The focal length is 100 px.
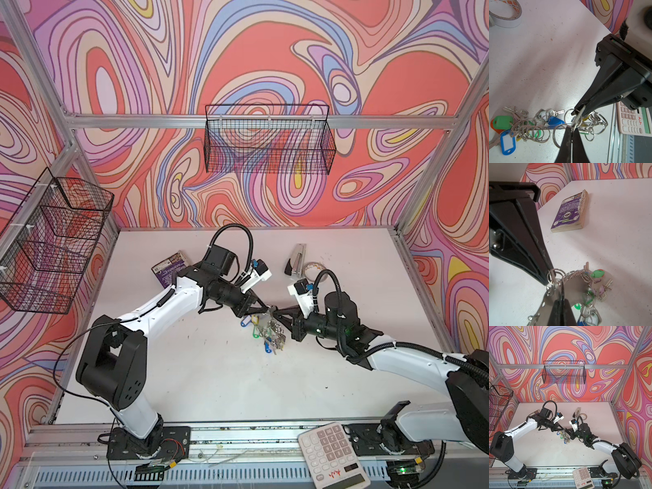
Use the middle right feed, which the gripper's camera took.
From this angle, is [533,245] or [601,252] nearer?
[533,245]

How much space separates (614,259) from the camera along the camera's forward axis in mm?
262

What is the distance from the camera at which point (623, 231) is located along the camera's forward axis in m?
0.302

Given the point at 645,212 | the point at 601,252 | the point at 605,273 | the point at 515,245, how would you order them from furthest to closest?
1. the point at 645,212
2. the point at 601,252
3. the point at 605,273
4. the point at 515,245

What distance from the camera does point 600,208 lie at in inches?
16.10

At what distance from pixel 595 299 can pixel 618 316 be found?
0.150 feet

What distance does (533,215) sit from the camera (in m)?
0.101

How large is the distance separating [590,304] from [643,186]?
414mm

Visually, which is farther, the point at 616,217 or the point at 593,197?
the point at 593,197

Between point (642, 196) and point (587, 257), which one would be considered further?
point (642, 196)

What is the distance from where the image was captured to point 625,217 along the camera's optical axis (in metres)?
0.333

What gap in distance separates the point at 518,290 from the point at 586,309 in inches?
8.63

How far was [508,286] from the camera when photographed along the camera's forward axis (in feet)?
1.069

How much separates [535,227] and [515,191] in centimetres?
4.0

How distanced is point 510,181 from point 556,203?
19.79 inches

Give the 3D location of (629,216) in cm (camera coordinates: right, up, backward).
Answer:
(17.6, 7.9, -33.1)

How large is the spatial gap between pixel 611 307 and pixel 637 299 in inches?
1.90

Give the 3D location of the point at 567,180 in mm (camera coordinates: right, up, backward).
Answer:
(-23, 421, -725)

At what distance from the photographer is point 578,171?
66.4cm

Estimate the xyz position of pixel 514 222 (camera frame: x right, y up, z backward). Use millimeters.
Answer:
(-50, 18, -86)

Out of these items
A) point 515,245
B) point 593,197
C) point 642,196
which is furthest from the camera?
point 593,197

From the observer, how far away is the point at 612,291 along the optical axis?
0.720 feet

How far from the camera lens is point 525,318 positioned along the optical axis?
24.4 centimetres
